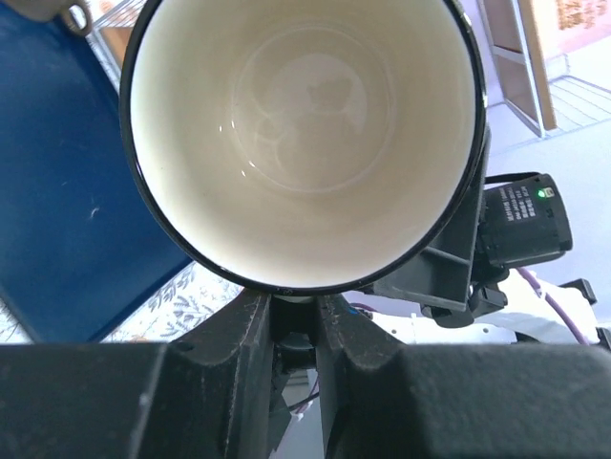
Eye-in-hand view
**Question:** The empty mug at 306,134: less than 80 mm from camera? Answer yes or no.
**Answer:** no

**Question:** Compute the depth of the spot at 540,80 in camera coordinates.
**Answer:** 337 mm

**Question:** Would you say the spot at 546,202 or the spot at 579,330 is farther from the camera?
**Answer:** the spot at 579,330

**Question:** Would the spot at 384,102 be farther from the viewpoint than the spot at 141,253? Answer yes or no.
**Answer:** no

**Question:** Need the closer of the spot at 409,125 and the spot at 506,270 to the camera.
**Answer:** the spot at 409,125

